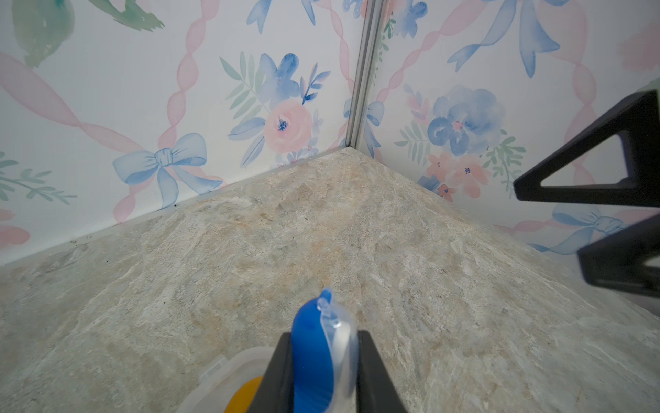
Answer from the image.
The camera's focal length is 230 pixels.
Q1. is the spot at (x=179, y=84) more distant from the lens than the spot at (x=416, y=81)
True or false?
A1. False.

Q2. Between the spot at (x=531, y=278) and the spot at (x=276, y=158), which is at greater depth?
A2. The spot at (x=276, y=158).

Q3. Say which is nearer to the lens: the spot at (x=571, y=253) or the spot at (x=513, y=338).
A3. The spot at (x=513, y=338).

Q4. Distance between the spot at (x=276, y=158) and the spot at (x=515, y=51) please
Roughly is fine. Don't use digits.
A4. Five hundred nine millimetres.

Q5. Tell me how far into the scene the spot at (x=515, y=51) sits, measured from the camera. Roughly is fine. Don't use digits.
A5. Four hundred twelve millimetres.

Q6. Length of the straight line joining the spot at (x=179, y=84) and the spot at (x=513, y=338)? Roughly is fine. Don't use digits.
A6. Five hundred ninety-eight millimetres.

